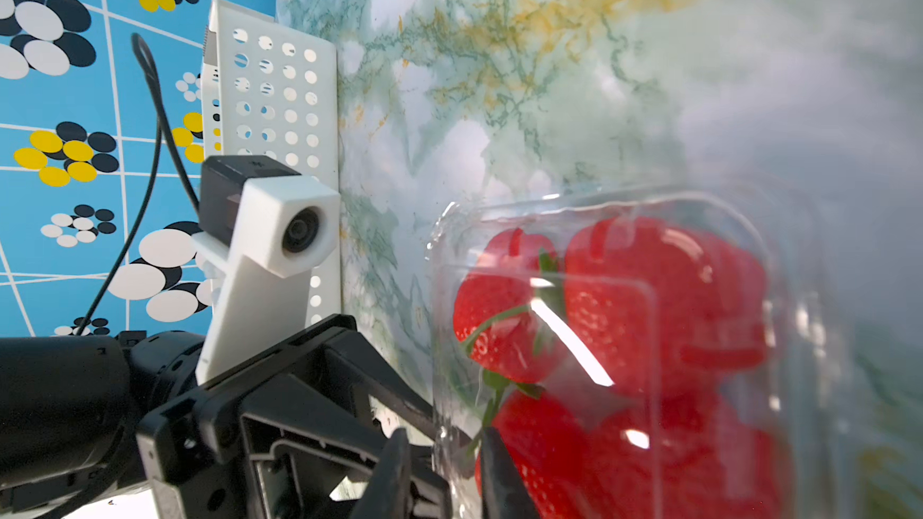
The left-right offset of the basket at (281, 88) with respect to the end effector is 11.4 centimeters to the left.
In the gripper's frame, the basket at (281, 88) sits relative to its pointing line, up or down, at 6.9 centimeters up.
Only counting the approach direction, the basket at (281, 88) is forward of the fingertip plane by 21.5 centimeters.
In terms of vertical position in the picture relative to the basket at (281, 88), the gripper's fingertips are further down.
